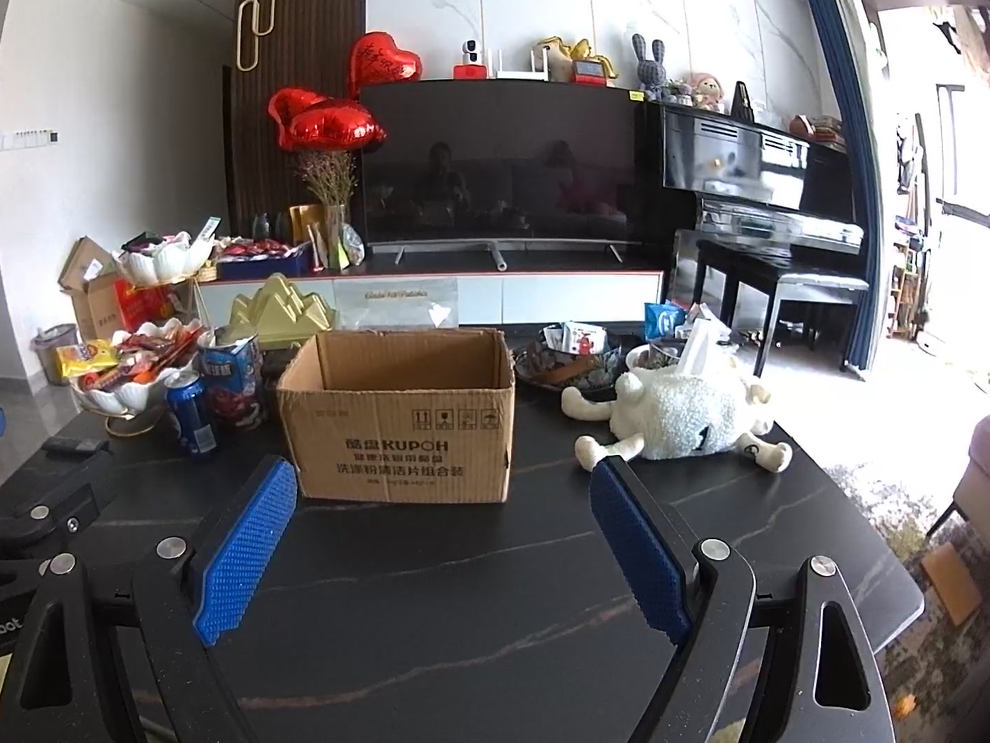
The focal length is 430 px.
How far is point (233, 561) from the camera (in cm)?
7.8
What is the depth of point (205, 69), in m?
2.833
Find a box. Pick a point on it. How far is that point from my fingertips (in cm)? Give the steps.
Where the fingertips would meet: at (446, 456), depth ≈ 12.9 cm
Box: at (395, 417), depth ≈ 40.1 cm
Forward = object depth - fingertip depth = 40.1 - 12.9 = 27.2 cm
Right of the fingertips ≈ -4.6 cm
Down from the fingertips ≈ 3.8 cm
Total distance = sqrt(forward^2 + right^2 + down^2) = sqrt(27.2^2 + (-4.6)^2 + 3.8^2) = 27.8 cm
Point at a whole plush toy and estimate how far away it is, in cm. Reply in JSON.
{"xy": [666, 413], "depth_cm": 46.9}
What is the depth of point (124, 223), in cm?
220.3
